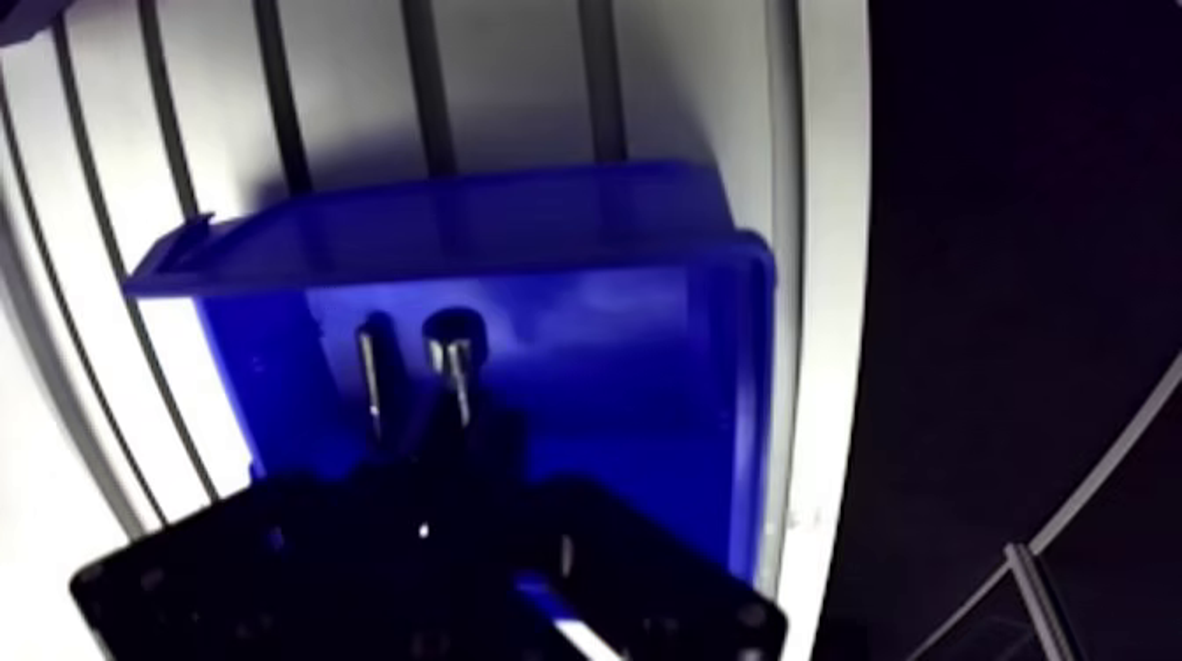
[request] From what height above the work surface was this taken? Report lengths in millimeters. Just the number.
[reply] 188
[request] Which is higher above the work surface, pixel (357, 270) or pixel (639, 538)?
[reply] pixel (639, 538)
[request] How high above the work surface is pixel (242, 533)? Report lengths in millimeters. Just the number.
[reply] 114
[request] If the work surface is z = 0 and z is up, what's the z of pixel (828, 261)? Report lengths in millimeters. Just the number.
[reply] 0
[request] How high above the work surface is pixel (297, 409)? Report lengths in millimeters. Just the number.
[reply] 18
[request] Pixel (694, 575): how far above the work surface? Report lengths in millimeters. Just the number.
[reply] 114
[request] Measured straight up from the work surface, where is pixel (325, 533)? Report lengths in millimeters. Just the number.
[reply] 118
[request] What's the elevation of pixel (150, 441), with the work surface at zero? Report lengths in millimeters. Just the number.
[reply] 0
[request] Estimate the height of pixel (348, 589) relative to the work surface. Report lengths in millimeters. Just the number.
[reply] 130
